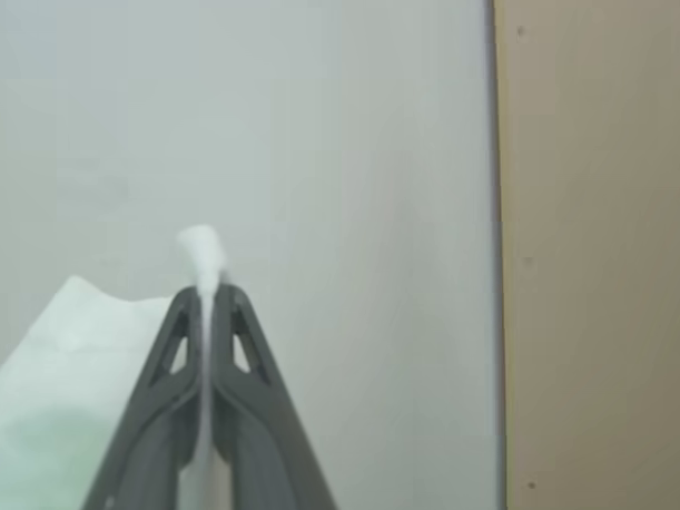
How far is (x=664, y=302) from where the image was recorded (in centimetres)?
88.4

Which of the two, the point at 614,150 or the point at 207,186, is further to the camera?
the point at 614,150

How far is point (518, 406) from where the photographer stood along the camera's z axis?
45.62 inches

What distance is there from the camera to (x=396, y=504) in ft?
2.739

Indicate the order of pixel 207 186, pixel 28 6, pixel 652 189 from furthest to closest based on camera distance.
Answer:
1. pixel 652 189
2. pixel 207 186
3. pixel 28 6

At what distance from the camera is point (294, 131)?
1.818 ft

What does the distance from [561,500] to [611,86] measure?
81.6 cm

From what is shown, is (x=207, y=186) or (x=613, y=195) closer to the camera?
(x=207, y=186)

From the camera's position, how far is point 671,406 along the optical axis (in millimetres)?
986

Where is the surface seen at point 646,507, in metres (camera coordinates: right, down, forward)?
(0.562, 0.472, 1.122)

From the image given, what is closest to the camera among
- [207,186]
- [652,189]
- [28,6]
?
[28,6]

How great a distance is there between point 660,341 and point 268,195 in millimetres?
689

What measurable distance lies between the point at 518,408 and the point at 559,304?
12.23 inches

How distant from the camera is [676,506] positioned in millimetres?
1095

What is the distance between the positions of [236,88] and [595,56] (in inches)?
23.00

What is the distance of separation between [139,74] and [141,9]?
4.9 cm

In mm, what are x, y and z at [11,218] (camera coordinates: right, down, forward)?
(-211, -26, 315)

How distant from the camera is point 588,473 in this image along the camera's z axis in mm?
1164

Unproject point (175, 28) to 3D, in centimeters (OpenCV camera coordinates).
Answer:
(-13.1, -18.5, 42.9)

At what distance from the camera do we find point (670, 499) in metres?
1.098

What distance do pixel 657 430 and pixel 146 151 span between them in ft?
3.247

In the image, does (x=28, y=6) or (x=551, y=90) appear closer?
(x=28, y=6)

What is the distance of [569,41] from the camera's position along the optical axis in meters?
0.875
